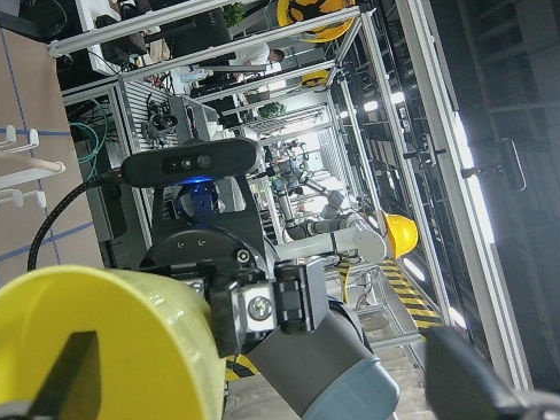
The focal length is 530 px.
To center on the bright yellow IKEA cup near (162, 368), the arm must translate left.
